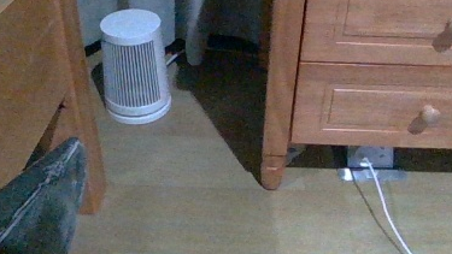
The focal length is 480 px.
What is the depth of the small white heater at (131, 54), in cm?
93.1
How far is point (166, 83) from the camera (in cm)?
96.3
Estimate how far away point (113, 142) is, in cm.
89.4
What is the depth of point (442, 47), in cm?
63.4
